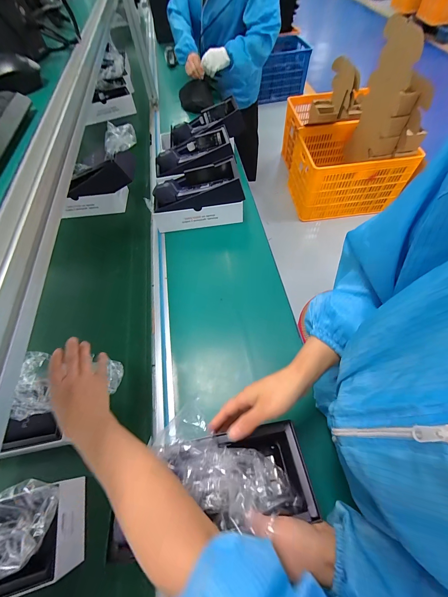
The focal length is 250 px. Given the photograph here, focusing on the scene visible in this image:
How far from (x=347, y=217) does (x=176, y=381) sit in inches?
68.25

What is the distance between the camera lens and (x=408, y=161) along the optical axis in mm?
1436

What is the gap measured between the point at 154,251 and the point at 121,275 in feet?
0.39

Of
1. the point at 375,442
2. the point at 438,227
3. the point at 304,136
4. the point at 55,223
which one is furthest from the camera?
the point at 304,136

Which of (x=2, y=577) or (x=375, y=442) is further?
(x=2, y=577)

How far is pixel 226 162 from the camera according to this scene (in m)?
0.69

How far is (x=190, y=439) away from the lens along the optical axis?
35.5cm

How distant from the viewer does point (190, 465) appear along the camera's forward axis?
327 millimetres

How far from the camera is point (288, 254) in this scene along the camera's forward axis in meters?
1.75

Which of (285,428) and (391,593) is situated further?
(285,428)

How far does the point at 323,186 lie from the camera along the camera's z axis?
1.50m

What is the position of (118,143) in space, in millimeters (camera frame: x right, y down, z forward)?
(-289, -424, 673)

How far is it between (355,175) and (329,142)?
46.7 centimetres

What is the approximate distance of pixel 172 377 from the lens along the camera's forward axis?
0.55 meters

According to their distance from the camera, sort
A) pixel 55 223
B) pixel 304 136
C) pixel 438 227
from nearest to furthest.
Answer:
1. pixel 438 227
2. pixel 55 223
3. pixel 304 136

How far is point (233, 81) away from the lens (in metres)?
1.19

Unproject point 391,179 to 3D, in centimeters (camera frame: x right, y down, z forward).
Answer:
(103.3, -73.6, 152.2)

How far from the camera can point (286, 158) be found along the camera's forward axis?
208.3cm

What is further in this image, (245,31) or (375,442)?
(245,31)

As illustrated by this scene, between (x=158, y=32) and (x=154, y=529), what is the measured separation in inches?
88.23

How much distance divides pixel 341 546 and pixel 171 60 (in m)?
1.89

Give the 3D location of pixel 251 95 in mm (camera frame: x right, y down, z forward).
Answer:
(151, -1101, 1338)

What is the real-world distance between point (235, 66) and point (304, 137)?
76.3 centimetres
